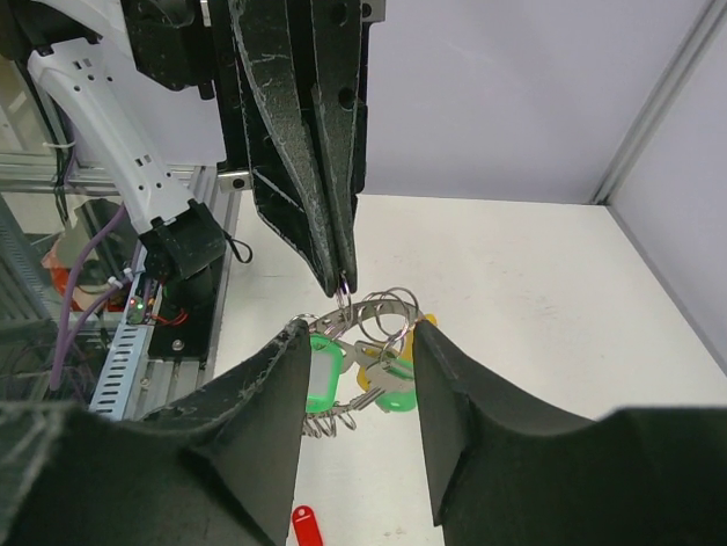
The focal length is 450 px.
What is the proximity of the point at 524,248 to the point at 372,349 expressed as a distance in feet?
2.112

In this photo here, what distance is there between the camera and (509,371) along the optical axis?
0.591 meters

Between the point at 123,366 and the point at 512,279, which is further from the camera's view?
the point at 512,279

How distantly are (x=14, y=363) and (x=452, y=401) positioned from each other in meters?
0.973

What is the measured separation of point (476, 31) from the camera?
27.06 inches

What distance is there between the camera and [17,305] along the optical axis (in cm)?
91.8

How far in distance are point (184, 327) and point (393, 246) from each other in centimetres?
33.8

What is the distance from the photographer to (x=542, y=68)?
2.417 ft

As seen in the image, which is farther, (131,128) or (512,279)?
(512,279)

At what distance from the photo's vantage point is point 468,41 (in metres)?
0.697

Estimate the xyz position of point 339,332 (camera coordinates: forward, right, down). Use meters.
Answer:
(0.186, -0.010, 0.024)

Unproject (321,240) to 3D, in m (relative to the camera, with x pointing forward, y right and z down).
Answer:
(0.181, -0.017, -0.013)

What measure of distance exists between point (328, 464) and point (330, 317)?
351 mm

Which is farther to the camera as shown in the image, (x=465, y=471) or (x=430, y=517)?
(x=430, y=517)

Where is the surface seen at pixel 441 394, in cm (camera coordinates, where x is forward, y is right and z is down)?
(9.5, 1.7, 2.6)

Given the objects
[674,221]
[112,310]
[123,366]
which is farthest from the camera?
[674,221]

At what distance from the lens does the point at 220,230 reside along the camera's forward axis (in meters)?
0.537

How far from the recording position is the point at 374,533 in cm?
43.9

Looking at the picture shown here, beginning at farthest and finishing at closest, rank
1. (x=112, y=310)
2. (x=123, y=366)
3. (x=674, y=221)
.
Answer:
(x=674, y=221) > (x=112, y=310) > (x=123, y=366)

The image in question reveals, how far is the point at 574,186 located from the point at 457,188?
24.7 centimetres

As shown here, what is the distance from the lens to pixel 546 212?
854 millimetres

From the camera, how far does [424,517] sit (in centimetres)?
45.4

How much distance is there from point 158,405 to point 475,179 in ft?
2.240
